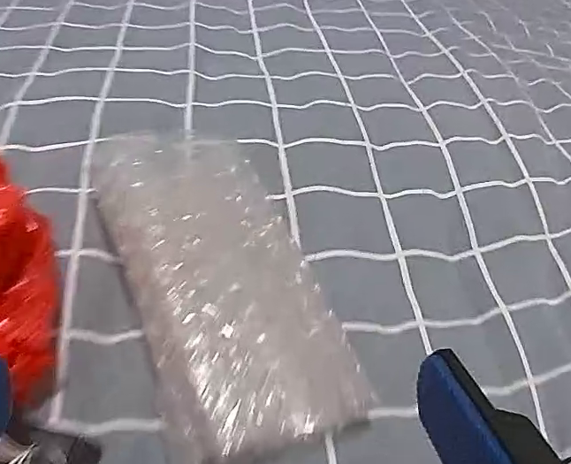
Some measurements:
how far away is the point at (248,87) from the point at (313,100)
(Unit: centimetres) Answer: 4.1 cm
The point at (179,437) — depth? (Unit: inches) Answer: 6.9 in
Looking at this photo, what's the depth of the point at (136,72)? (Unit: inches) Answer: 12.6 in
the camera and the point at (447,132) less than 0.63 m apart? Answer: yep
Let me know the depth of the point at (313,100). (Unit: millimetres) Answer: 327 mm
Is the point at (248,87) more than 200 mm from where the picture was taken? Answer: yep
